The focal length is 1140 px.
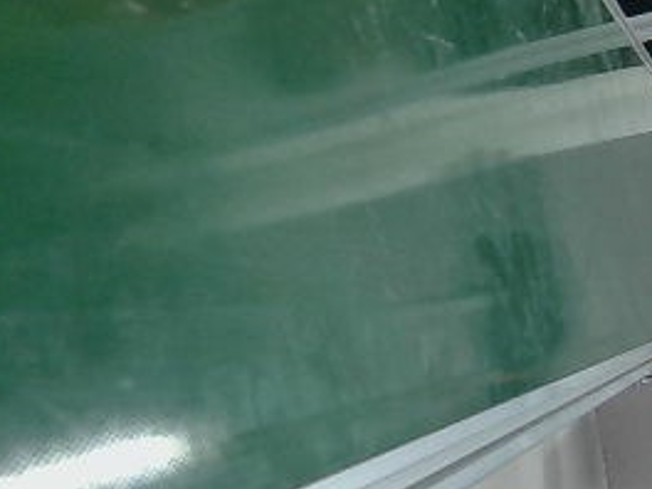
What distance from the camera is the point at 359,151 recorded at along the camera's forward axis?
277 mm

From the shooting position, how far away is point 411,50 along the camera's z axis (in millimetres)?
334

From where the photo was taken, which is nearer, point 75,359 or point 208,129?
point 75,359

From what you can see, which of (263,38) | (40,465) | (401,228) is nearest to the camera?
(40,465)

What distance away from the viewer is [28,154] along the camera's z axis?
0.155m

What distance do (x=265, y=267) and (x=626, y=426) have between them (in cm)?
143.6

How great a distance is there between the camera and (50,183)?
0.518 feet

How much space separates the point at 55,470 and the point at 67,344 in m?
0.017

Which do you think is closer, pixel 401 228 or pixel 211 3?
pixel 211 3

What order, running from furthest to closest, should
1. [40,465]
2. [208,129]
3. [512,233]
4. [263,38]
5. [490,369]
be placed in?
1. [512,233]
2. [490,369]
3. [263,38]
4. [208,129]
5. [40,465]

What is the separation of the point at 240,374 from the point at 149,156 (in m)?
0.041

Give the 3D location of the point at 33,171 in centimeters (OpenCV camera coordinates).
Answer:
(-3.8, -0.9, 15.5)

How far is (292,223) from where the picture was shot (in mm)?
231

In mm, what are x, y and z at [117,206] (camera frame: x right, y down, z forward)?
(-30, -5, 173)

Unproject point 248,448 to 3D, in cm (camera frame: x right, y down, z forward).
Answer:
(-1.3, 3.5, 19.8)

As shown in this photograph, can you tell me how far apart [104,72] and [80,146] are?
15mm

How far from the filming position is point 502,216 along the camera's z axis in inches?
16.21

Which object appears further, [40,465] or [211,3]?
[211,3]

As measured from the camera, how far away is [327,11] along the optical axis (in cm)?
27.3

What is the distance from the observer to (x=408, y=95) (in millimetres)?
324

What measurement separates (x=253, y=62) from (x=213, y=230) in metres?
0.044

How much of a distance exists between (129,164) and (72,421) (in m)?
0.043

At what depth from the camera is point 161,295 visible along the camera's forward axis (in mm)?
179
